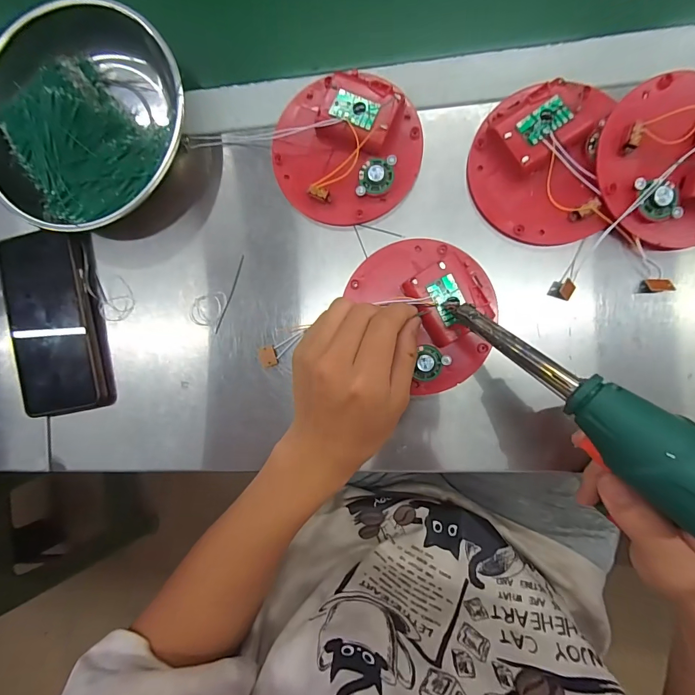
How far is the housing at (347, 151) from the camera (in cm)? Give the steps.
Opposite edges: (347, 71), (347, 226)
True span: about 12.6 cm
Apparent span = 226 - 71 = 155 px
Focal length: about 380 px
Depth = focal length * true span / apparent span = 380 * 12.6 / 155 = 30.9 cm
